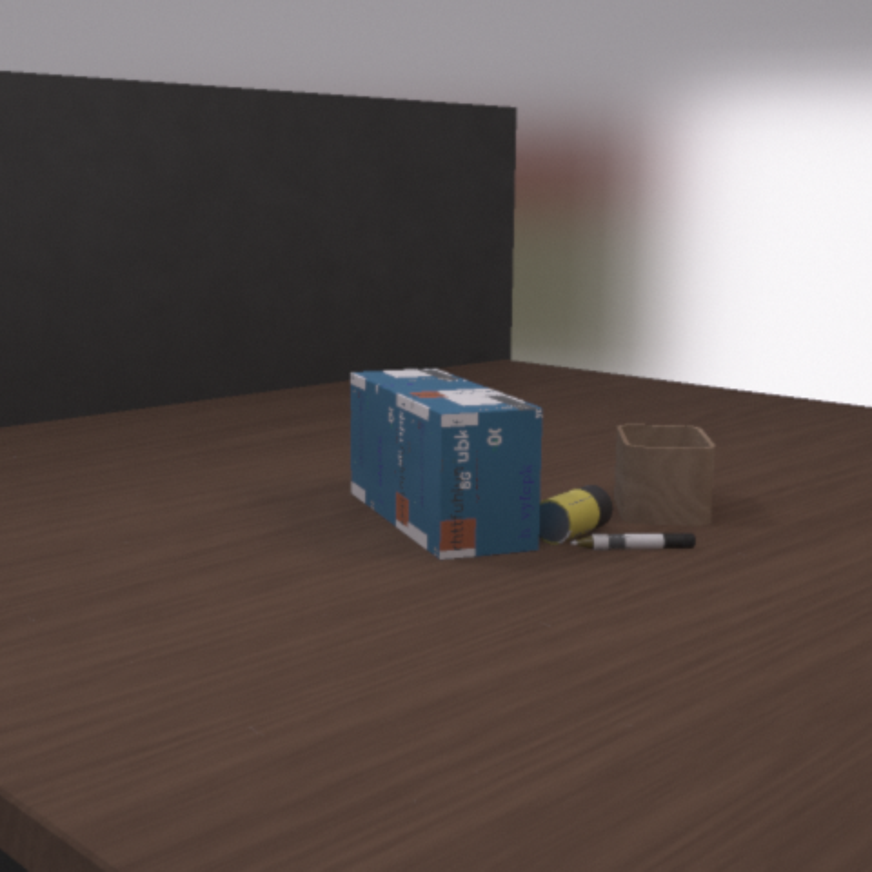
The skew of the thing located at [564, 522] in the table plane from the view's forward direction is 36 degrees.
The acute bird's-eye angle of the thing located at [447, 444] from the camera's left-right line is 69 degrees.
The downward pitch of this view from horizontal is 11 degrees.
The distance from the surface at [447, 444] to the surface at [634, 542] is 15.6 cm.
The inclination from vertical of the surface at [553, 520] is 0 degrees.
